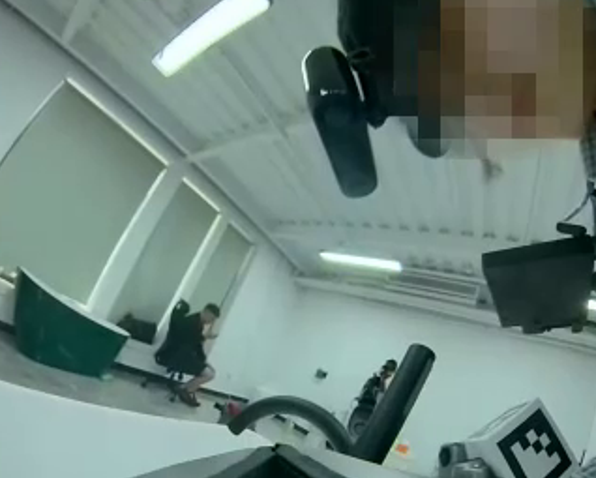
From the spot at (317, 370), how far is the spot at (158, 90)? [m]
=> about 4.882 meters
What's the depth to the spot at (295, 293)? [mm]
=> about 5743 millimeters
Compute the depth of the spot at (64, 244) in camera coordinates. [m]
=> about 2.766 meters
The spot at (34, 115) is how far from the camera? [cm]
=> about 245.4 centimeters
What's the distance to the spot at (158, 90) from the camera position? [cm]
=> about 315.7 centimeters
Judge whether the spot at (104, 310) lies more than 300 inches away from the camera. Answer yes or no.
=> no
